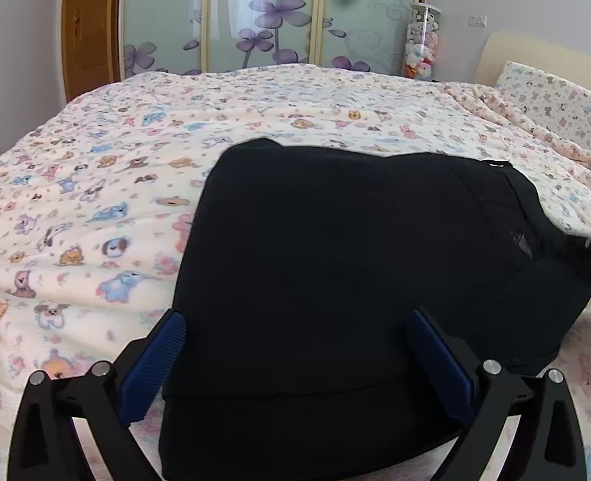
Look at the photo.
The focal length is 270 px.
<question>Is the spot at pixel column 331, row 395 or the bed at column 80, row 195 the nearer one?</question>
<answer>the spot at pixel column 331, row 395</answer>
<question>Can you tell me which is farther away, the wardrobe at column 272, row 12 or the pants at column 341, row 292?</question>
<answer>the wardrobe</answer>
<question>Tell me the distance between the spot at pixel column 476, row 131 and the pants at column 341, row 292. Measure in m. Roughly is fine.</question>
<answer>0.65 meters</answer>
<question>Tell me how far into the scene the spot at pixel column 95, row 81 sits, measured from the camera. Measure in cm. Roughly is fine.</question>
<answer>161 centimeters</answer>
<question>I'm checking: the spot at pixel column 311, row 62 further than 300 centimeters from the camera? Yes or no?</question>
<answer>no</answer>
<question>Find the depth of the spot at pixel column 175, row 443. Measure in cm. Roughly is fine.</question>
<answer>8 centimeters</answer>
